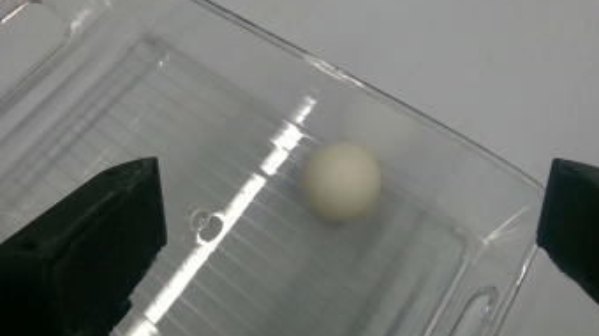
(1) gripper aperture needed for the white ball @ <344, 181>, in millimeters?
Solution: 41 mm or so.
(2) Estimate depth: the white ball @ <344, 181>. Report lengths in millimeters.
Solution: Around 189 mm.
